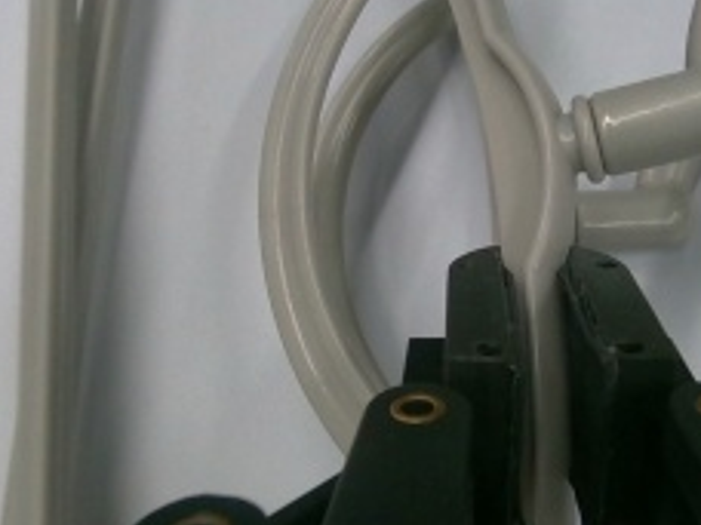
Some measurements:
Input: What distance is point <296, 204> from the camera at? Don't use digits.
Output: Ten centimetres.
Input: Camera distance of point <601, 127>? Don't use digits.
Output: Eight centimetres.
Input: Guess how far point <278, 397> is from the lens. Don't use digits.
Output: Fourteen centimetres.
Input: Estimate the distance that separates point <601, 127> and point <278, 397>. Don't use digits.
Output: Nine centimetres.
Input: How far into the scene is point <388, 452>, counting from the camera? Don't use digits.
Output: Six centimetres.
